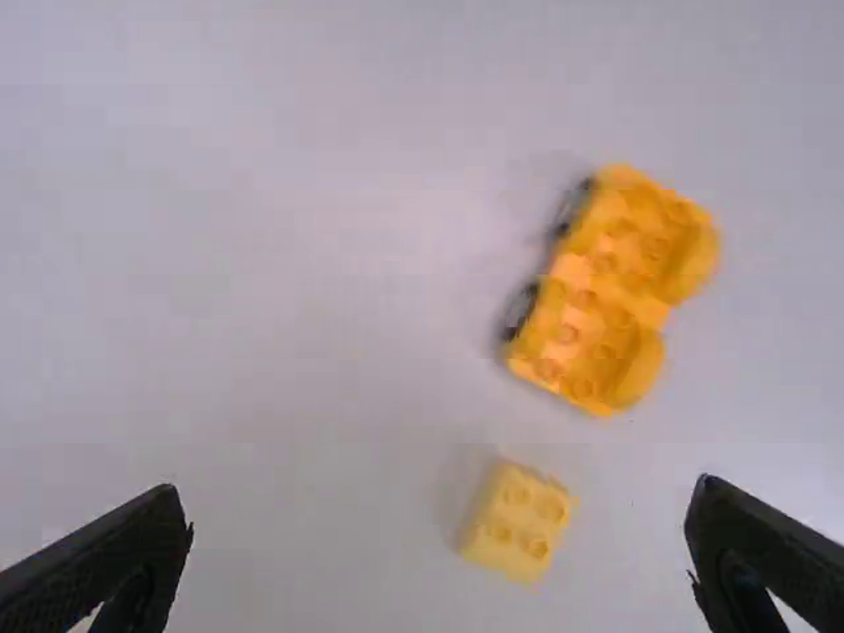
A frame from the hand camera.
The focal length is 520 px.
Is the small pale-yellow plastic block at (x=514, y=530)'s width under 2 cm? No
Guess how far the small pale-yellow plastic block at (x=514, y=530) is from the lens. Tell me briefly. Depth: 20.6 cm.
